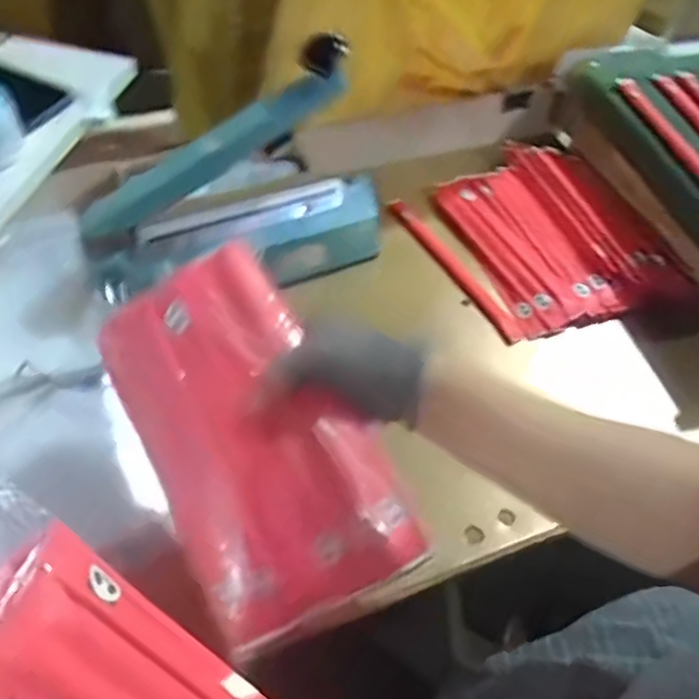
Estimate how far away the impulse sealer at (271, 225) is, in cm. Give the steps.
Edge pixels: (80, 237), (372, 183)
Actual size ≈ 28.6 cm
Size in the image = √((372 − 80)² + (237 − 183)²) = 297 px
Focal length ≈ 610 px
Depth = focal length × actual size / size in the image = 610 × 28.6 / 297 = 58.7 cm
